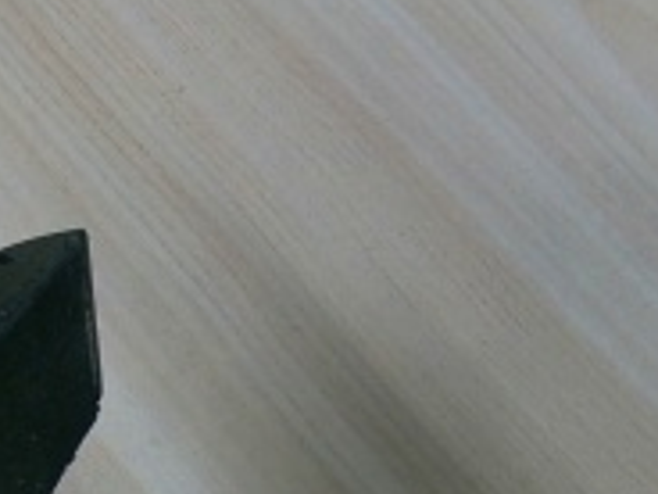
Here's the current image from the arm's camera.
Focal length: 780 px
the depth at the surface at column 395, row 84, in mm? 161 mm
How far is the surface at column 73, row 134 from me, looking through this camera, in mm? 159 mm
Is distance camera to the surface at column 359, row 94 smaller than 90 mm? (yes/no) No
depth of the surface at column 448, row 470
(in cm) 14.6 cm
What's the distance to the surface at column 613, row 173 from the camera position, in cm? 15.7 cm
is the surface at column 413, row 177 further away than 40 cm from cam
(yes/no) No
